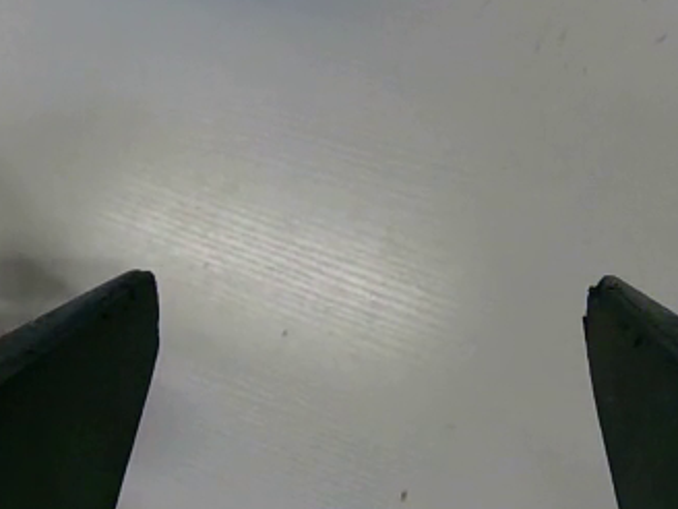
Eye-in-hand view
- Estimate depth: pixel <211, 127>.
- about 0.469m
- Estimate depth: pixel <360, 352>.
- about 0.425m
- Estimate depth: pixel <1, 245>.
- about 0.492m
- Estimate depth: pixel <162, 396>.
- about 0.450m
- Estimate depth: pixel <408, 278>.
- about 0.424m
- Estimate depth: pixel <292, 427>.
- about 0.428m
